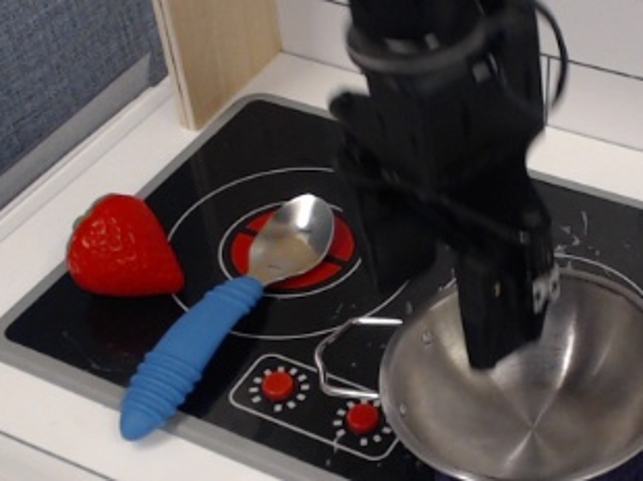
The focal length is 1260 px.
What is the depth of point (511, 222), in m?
0.358
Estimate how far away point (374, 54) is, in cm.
34.6
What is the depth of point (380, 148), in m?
0.388
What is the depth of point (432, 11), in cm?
33.9
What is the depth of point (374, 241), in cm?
42.9
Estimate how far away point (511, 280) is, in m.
0.377
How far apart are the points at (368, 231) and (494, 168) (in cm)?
6.4
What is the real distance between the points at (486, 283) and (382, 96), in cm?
6.3
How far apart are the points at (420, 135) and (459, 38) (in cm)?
3.1
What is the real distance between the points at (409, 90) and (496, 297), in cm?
6.7
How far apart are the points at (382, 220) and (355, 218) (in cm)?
1.0
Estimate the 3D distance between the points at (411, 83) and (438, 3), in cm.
2.5
